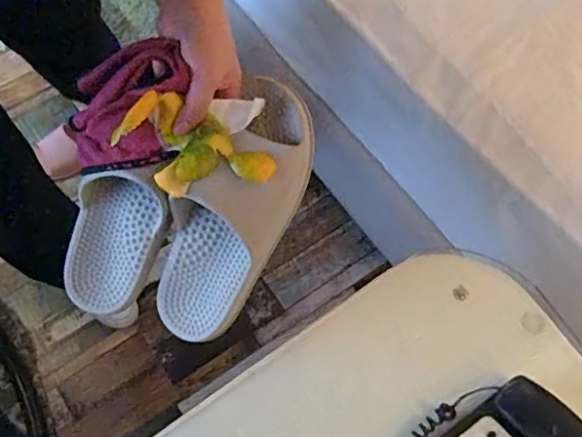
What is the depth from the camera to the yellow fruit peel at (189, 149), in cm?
50.9
